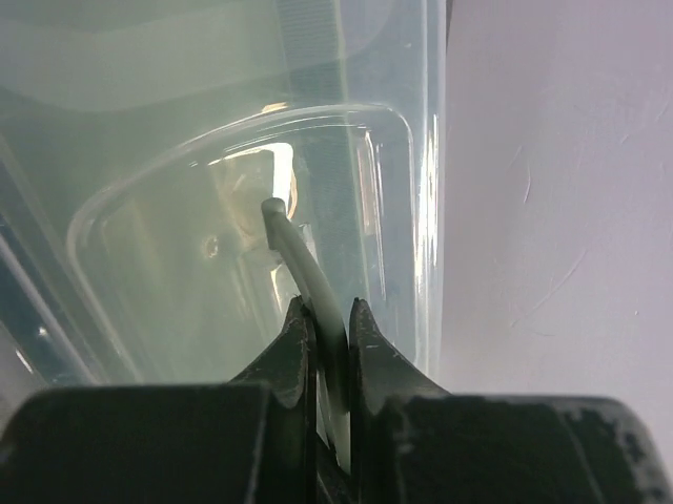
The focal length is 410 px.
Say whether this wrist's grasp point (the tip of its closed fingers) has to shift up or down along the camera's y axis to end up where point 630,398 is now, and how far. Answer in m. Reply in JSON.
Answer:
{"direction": "down", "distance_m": 0.225}

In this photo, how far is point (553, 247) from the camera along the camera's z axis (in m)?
0.705

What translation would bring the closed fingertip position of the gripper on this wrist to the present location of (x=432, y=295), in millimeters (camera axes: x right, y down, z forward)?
(189, 68, 708)

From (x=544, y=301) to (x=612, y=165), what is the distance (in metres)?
0.253

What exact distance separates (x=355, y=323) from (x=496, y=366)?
0.792 m

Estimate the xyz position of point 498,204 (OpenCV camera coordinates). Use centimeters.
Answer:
(28.3, -8.9, 74.4)

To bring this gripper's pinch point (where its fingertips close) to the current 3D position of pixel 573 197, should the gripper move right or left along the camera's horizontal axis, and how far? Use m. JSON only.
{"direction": "right", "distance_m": 0.380}

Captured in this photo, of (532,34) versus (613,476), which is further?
(532,34)

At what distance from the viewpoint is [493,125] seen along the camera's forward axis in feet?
2.360

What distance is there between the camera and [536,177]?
69.7 centimetres

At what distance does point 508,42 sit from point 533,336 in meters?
0.517

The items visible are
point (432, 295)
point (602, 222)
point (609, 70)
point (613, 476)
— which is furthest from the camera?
point (432, 295)

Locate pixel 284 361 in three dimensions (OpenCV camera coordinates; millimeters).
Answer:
(-13, 23, 89)

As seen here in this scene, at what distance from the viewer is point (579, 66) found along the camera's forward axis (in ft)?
2.061

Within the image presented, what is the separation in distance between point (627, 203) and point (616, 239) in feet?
0.195

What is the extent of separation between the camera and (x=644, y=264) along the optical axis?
2.078 feet

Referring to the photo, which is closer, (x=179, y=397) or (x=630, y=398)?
(x=179, y=397)

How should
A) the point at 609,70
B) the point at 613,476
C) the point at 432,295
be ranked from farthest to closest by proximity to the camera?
the point at 432,295
the point at 609,70
the point at 613,476

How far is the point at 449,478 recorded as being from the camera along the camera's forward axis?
2.9cm

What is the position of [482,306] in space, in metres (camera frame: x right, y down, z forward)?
(0.273, 0.104, 0.806)

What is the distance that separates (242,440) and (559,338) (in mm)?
817

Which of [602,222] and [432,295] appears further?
[432,295]

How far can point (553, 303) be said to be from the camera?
2.380ft

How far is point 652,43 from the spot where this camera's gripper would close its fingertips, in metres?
0.685

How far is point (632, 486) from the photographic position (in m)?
0.029

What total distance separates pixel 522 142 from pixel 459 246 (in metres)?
0.221

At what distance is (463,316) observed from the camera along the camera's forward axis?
834 millimetres
